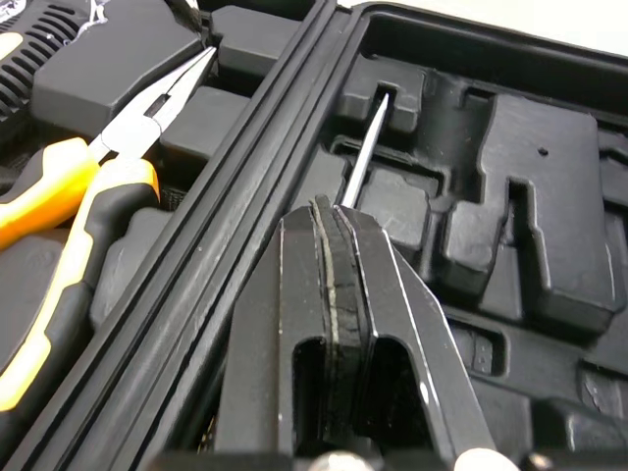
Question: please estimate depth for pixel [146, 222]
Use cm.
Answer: about 10.4 centimetres

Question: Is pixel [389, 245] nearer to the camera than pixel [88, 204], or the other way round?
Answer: pixel [389, 245]

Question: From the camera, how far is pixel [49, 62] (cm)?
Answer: about 13.3 centimetres

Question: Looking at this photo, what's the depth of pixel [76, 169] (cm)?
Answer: about 11.0 centimetres

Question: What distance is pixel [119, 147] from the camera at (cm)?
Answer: about 11.7 centimetres

